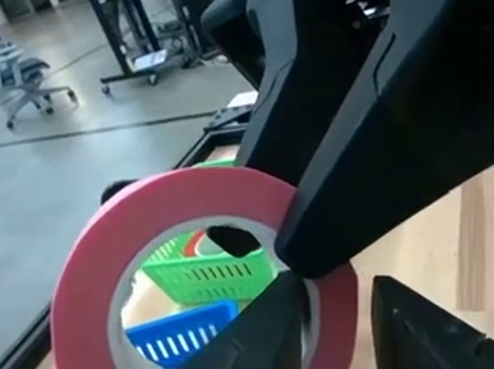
- jaw alignment to the red tape roll (centimeters; count left and up as positive): [3, 3]
- jaw alignment to the blue basket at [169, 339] (centimeters; positive means left and up): [9, -13]
- the blue basket forward offset from fingertips along the tool axis (centimeters): 17
- the red tape roll distance from lens (centimeters): 9
